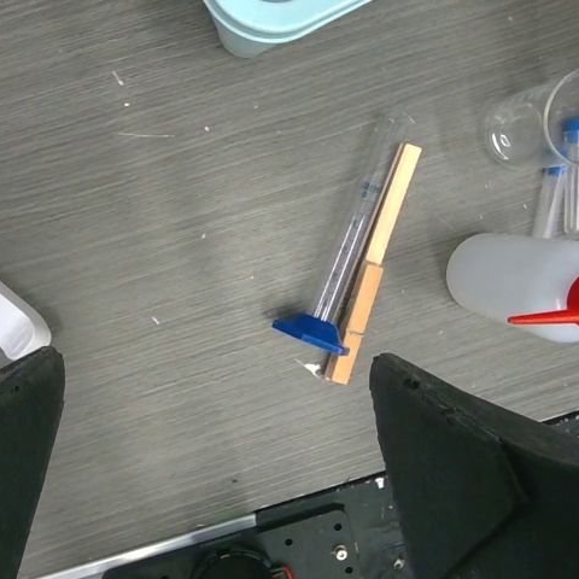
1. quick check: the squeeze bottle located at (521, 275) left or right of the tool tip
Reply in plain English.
To center on the squeeze bottle located at (521, 275), the arm must translate right.
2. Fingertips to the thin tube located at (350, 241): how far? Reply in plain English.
The thin tube located at (350, 241) sits 9.7in from the gripper's fingertips.
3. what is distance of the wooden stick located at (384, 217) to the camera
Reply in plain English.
The estimated depth of the wooden stick located at (384, 217) from the camera is 14.4in.
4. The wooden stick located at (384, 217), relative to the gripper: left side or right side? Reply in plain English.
With the gripper as reference, the wooden stick located at (384, 217) sits to the right.
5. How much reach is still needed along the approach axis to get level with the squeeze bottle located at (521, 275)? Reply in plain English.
Along the gripper's pointing direction, the squeeze bottle located at (521, 275) lies ahead of the fingertips by 4.8in.
